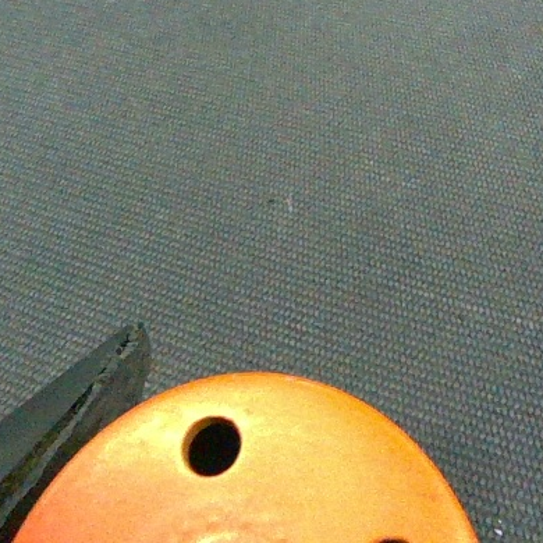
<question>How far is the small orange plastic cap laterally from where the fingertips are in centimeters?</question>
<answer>1.7 centimetres to the left</answer>
